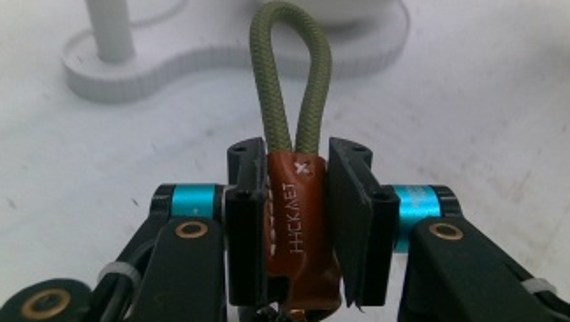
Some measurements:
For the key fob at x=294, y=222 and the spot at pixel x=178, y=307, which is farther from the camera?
key fob at x=294, y=222
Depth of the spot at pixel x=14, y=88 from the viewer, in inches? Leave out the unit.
8.0
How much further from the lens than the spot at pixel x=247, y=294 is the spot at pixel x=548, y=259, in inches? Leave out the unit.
3.8
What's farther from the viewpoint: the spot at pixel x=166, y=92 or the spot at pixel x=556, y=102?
spot at pixel x=556, y=102
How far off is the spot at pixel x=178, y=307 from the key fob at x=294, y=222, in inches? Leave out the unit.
1.9
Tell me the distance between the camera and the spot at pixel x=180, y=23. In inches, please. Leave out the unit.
9.7
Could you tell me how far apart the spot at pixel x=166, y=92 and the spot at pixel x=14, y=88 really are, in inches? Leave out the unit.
3.2
